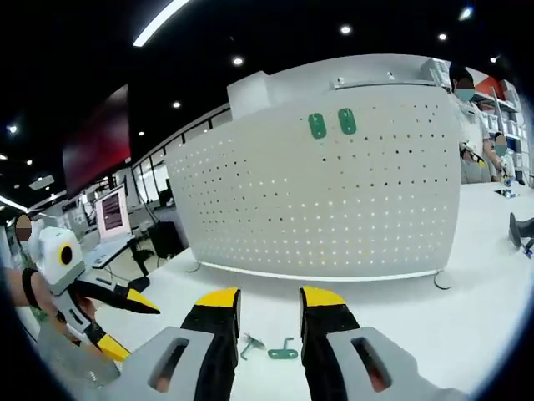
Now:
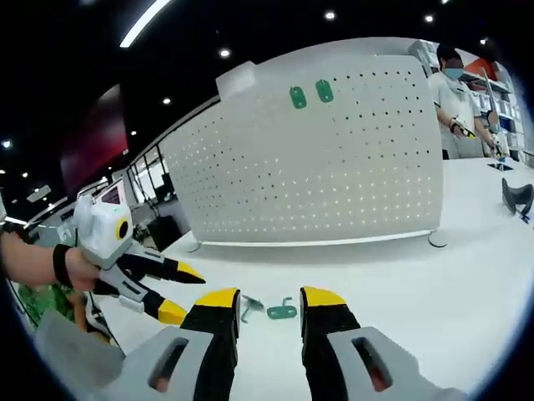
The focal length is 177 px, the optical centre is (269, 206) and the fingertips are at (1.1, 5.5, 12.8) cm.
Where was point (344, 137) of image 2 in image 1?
[362, 174]
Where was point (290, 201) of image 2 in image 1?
[296, 225]
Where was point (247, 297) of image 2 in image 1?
[247, 335]
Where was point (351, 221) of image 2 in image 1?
[359, 259]
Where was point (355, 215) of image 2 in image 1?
[364, 253]
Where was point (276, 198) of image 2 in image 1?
[281, 220]
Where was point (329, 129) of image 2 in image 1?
[348, 164]
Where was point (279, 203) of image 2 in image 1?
[283, 226]
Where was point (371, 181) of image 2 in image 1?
[385, 220]
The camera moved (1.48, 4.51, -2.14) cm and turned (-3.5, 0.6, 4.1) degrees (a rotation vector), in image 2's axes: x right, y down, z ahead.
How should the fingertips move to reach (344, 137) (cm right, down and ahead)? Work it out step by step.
Match in image 1: (362, 174)
Lens distortion: too large to triangulate
Estimated depth ≈ 28.1 cm
Right of the camera ≈ 13.4 cm
Down from the camera ≈ -12.4 cm
From the fingertips = (right, down, depth) - fingertips = (13.4, -12.4, 28.1) - (1.1, 5.5, 12.8) = (12.3, -17.9, 15.3) cm
Between the fingers? no
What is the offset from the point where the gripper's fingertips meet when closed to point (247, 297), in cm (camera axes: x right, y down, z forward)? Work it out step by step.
Match in image 1: (247, 335)
Lens distortion: too large to triangulate
Estimated depth ≈ 27.1 cm
Right of the camera ≈ -3.8 cm
Down from the camera ≈ 15.6 cm
From the fingertips = (right, down, depth) - fingertips = (-3.8, 15.6, 27.1) - (1.1, 5.5, 12.8) = (-4.9, 10.1, 14.3) cm
Between the fingers? no
